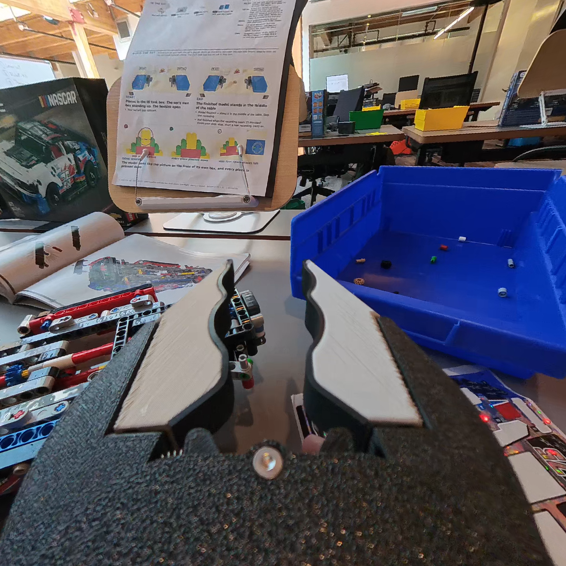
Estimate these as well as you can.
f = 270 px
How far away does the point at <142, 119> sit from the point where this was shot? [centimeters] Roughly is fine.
46 cm.
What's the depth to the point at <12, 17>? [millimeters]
4831 mm.
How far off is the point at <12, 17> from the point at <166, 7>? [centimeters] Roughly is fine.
784 cm.
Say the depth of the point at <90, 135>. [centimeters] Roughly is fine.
49 cm.
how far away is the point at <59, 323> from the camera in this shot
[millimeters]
183 mm.
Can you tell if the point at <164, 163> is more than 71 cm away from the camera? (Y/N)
N.
